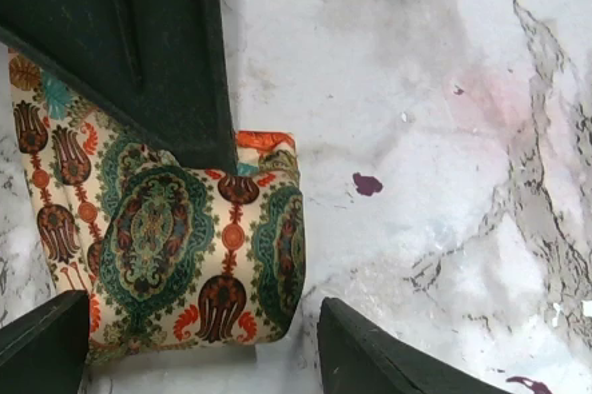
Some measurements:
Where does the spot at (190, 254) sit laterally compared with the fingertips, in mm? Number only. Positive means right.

-1

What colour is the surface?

The surface is mostly white with grey marbling.

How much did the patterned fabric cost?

Can't tell from the photo.

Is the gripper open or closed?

The gripper is open, with its fingers apart.

